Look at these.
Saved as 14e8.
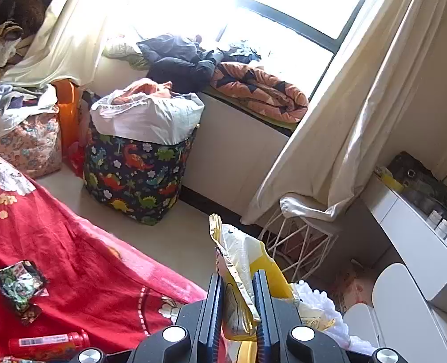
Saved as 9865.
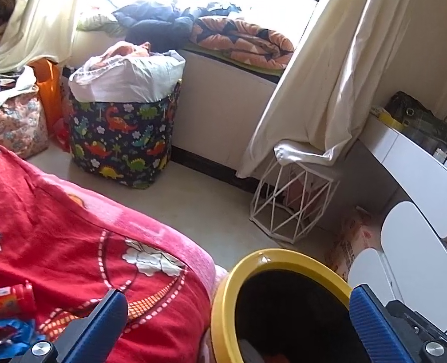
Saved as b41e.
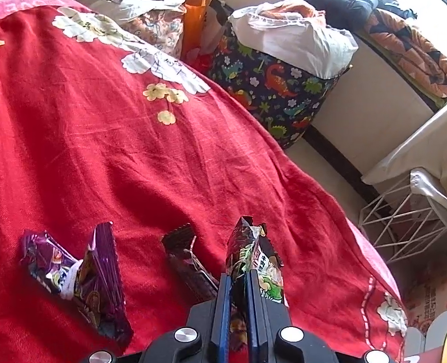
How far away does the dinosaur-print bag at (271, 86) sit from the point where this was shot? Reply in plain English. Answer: Judging by eye, the dinosaur-print bag at (271, 86) is 0.980 metres from the camera.
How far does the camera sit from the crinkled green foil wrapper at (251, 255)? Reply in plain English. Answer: The crinkled green foil wrapper at (251, 255) sits 0.128 metres from the camera.
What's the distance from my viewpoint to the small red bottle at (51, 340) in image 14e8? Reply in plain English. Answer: Along the camera's viewing axis, the small red bottle at (51, 340) in image 14e8 is 0.201 metres out.
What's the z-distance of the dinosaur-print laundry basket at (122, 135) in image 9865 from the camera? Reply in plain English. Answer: The dinosaur-print laundry basket at (122, 135) in image 9865 appears at a camera distance of 1.090 metres.
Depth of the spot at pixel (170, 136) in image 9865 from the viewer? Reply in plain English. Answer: Measured from the camera, the spot at pixel (170, 136) in image 9865 is 1.375 metres away.
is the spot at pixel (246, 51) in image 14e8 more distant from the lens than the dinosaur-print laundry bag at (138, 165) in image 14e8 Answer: yep
